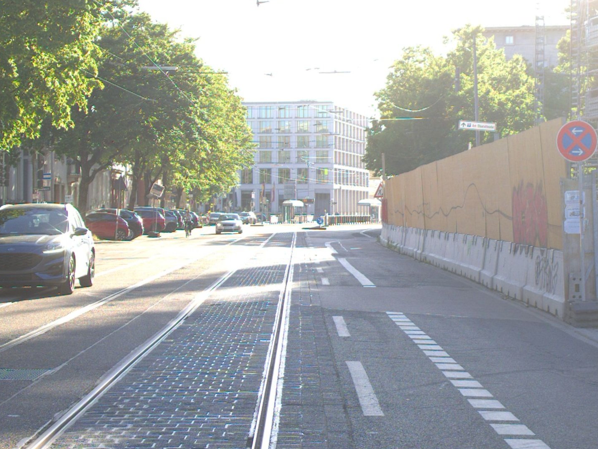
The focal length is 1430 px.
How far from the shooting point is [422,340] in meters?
17.3

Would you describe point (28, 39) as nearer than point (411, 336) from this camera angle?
No

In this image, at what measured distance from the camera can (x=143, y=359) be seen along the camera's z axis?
47.9ft

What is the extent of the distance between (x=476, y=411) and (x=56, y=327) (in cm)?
844

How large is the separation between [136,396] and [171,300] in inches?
484

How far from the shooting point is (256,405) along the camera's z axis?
437 inches

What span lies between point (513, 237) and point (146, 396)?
18.6m

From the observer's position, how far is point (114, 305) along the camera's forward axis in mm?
22508

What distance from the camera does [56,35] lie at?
3257 cm

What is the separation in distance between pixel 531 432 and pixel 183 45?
65.2m

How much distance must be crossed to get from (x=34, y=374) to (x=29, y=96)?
36.0 metres

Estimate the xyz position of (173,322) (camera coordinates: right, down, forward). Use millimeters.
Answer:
(-1693, 1316, 19349)

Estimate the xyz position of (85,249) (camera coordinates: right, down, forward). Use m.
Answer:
(-3.88, 0.46, 26.15)

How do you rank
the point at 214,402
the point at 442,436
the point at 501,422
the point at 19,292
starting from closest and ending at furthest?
the point at 442,436
the point at 501,422
the point at 214,402
the point at 19,292

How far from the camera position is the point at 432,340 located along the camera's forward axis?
17258 millimetres

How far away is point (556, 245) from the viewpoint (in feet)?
78.1

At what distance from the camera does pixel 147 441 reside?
9.29 meters

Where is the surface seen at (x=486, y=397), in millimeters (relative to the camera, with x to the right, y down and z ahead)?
(1578, 1443, 12020)

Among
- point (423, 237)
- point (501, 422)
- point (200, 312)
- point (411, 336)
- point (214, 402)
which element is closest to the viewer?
point (501, 422)

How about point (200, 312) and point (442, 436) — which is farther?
point (200, 312)

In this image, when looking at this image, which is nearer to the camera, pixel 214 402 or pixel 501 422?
pixel 501 422

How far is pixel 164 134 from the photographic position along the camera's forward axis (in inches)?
2878

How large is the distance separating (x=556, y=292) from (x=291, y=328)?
6802 millimetres
